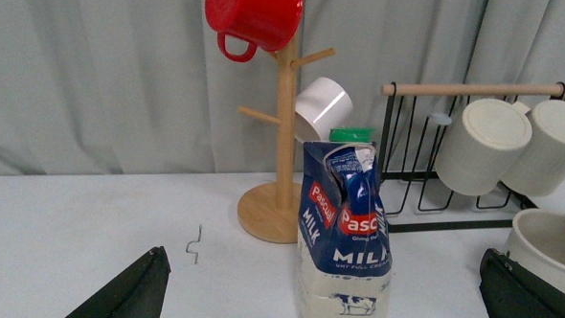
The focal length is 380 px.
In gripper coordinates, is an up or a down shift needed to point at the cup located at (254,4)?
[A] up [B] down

[A] up

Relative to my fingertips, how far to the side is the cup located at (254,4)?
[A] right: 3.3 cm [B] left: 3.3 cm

[B] left: 3.3 cm

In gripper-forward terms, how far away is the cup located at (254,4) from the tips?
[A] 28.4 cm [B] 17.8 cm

[A] 28.4 cm

